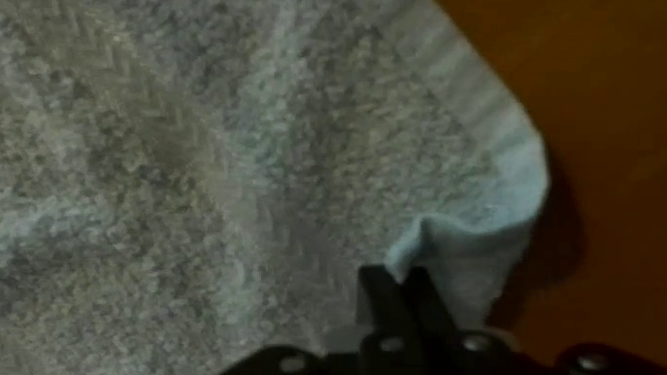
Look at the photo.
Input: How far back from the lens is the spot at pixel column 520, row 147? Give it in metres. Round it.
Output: Around 0.18 m
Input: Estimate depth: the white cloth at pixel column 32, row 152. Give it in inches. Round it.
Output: Around 7 in
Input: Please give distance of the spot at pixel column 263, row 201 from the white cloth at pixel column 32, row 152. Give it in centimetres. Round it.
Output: Around 6 cm
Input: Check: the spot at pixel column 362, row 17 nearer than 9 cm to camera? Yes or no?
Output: No
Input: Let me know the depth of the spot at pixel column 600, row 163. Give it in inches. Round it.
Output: Around 7 in
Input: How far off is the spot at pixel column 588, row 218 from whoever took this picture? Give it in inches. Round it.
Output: Around 7 in
